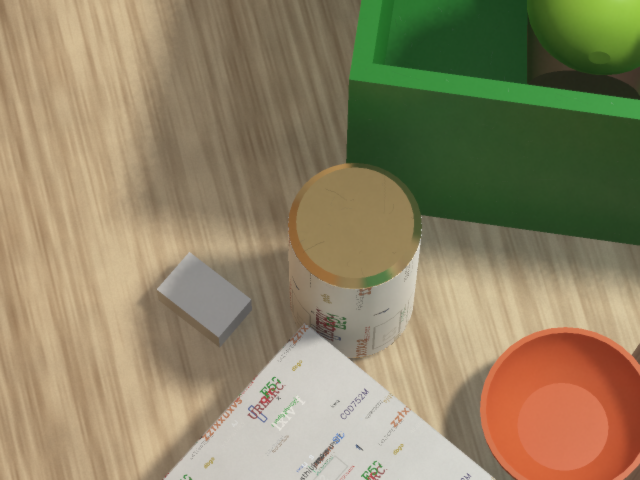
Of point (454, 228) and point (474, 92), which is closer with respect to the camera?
point (474, 92)

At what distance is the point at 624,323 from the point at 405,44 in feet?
0.650

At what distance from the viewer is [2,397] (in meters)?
1.376

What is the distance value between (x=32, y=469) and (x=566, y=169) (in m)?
0.319

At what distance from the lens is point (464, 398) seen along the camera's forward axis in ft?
4.516

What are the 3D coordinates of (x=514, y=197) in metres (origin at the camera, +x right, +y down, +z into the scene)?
(0.102, -0.022, 1.366)

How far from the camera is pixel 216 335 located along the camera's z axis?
1369mm

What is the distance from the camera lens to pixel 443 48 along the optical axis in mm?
1442

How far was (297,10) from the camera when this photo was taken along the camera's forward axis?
1453 millimetres

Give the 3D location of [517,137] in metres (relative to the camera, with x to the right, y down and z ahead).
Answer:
(0.098, -0.051, 1.290)

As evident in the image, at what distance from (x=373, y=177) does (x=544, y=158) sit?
0.090m

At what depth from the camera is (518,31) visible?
144.5 centimetres

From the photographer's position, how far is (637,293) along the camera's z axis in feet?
4.582

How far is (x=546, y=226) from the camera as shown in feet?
4.591

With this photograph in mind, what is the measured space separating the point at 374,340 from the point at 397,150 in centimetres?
10.2

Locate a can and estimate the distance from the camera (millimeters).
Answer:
(354,257), 1274 millimeters

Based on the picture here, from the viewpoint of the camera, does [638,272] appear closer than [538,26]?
No
